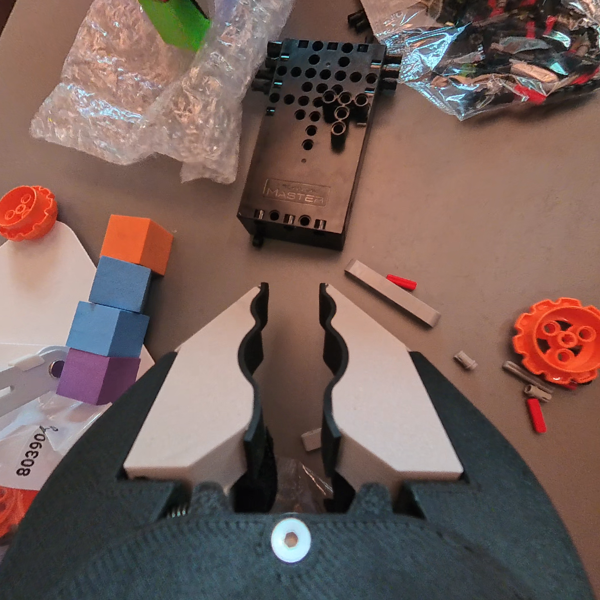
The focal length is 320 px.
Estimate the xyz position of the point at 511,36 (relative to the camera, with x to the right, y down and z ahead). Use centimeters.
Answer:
(11.2, -13.9, 18.1)

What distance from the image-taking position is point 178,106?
17.6 centimetres

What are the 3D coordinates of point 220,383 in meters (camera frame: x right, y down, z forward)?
(-0.021, 0.022, 0.081)

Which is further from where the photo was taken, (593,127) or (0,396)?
(593,127)

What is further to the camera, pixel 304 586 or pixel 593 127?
pixel 593 127

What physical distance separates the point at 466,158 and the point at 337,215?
84mm

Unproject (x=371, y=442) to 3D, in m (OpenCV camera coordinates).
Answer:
(0.015, 0.031, 0.066)

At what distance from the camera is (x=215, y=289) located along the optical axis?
188 millimetres

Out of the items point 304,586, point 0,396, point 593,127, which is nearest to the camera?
point 304,586

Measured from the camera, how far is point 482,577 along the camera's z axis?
43 mm

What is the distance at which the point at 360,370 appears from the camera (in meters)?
0.09

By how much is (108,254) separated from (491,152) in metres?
0.22

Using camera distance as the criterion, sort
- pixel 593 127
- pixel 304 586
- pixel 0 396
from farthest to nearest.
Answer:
pixel 593 127
pixel 0 396
pixel 304 586

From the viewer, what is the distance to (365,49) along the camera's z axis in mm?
179

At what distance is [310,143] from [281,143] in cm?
1.6

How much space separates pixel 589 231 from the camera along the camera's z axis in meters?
0.17

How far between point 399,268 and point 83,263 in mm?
193

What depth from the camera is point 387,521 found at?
4.9 centimetres

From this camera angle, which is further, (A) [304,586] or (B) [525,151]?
(B) [525,151]

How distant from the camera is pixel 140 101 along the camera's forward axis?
195 mm

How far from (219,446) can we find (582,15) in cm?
27.1

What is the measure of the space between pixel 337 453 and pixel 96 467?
0.05 metres

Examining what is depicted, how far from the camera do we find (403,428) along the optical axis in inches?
2.74
